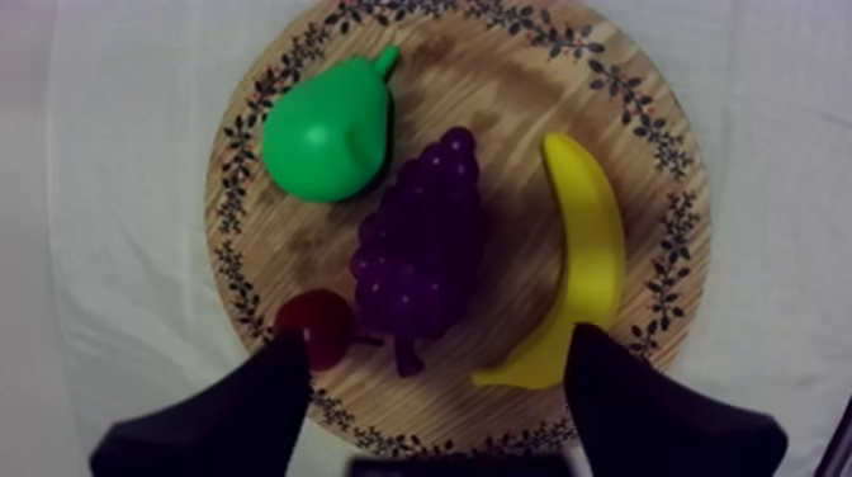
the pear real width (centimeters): 6.5
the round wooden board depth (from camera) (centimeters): 26.1
